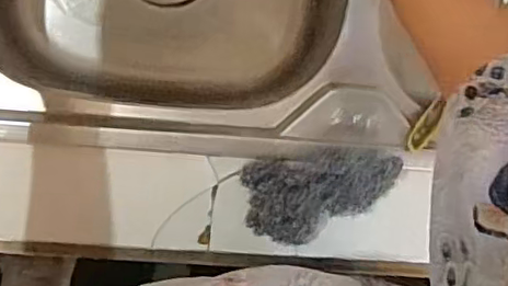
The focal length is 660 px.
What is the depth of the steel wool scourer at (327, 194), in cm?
57.3
